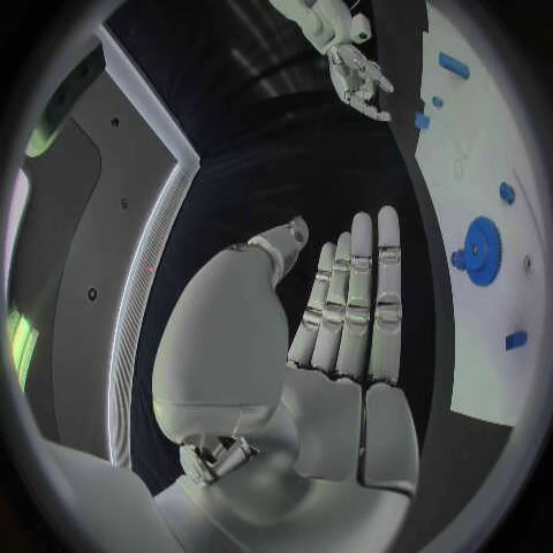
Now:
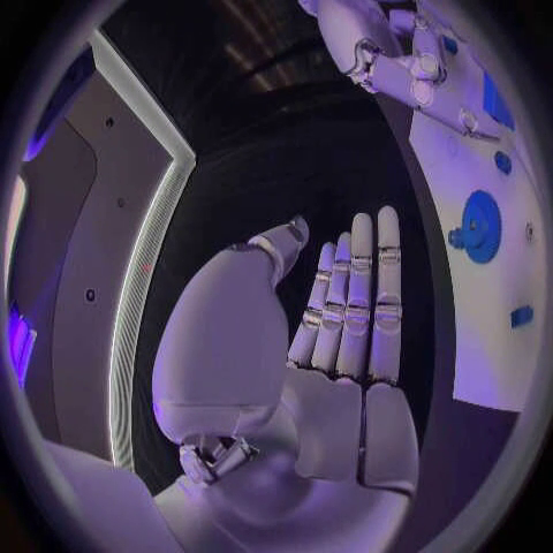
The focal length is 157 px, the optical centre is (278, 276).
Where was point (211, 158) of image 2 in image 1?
[215, 162]
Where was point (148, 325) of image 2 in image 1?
[149, 326]
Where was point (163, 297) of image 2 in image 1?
[165, 300]
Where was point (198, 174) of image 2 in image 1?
[202, 177]
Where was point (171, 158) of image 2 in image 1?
[175, 160]
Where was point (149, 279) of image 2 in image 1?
[151, 280]
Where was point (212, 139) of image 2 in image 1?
[217, 143]
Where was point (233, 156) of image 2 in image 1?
[237, 160]
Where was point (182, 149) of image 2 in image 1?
[187, 151]
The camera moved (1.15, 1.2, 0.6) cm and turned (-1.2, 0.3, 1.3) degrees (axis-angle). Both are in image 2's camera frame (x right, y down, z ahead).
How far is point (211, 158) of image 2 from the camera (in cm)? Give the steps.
In image 1: (215, 162)
Lens distortion: too large to triangulate
Depth by eye: about 122.0 cm
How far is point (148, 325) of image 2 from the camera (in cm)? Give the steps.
In image 1: (149, 326)
Lens distortion: too large to triangulate
Depth by eye: about 88.1 cm
